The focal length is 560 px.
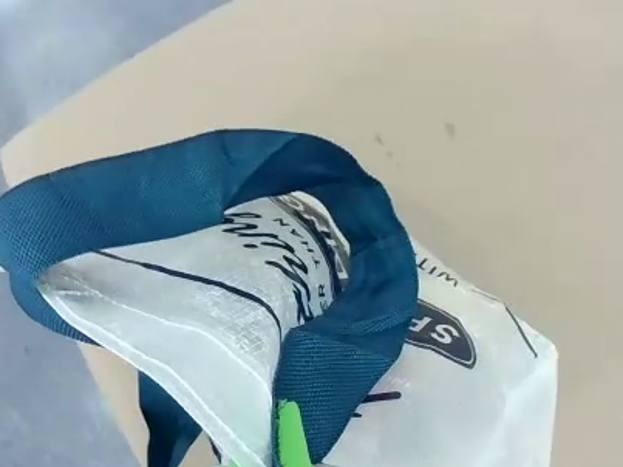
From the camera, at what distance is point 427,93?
0.447m

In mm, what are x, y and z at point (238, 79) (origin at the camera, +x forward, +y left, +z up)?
(464, 61, 133)

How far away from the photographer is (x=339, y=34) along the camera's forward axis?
45.5cm

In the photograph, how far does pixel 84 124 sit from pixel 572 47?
437 mm

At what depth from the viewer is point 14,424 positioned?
4.681 feet

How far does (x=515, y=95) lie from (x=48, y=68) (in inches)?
51.90

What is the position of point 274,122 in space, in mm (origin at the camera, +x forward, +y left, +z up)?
(461, 31, 93)

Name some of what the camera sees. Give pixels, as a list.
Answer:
- shopping bag (299,291)

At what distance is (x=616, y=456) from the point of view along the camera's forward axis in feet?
1.388

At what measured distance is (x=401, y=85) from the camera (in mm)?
449

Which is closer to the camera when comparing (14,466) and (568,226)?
(568,226)

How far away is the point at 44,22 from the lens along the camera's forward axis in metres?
1.360

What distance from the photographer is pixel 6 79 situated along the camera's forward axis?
1.375m

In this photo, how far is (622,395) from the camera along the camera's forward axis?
1.390ft

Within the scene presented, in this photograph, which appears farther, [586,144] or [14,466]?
[14,466]

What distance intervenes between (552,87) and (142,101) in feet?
1.159

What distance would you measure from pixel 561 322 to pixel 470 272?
0.090 m
